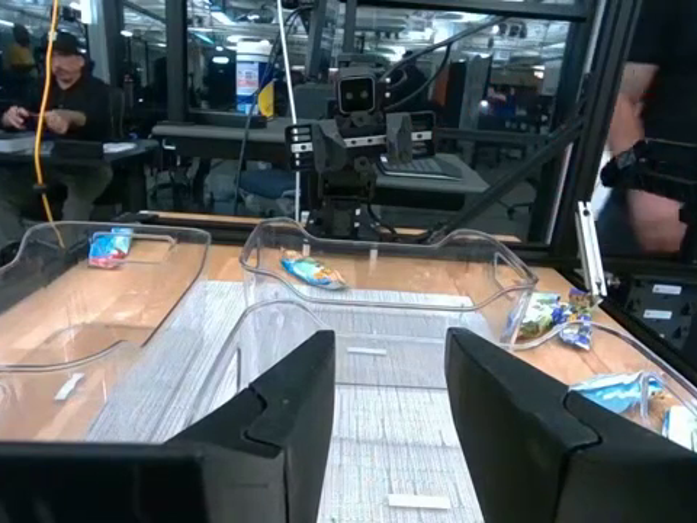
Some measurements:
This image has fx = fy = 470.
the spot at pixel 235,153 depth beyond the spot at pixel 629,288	26.4 centimeters
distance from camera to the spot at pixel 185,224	82.1 centimeters
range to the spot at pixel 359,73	55.8 centimeters
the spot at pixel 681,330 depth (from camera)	79.7 centimeters
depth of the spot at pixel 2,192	191.4 centimeters
